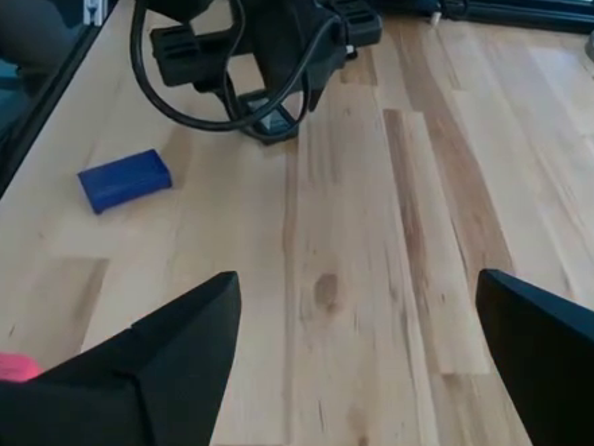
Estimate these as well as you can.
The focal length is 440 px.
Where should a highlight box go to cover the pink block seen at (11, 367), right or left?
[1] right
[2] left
[2] left
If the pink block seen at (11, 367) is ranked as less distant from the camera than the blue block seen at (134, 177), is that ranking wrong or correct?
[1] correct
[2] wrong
[1] correct
